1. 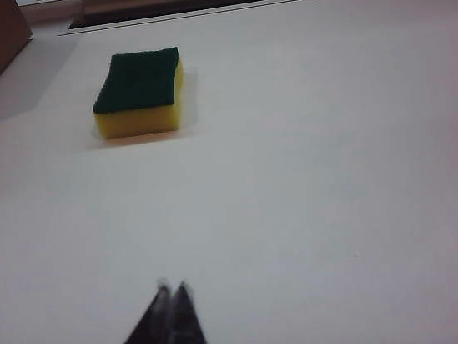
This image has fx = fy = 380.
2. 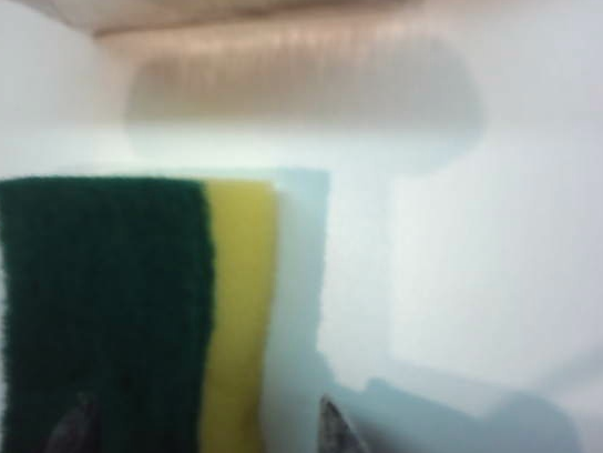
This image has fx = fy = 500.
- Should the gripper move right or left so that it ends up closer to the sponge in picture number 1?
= left
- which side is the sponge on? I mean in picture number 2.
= left
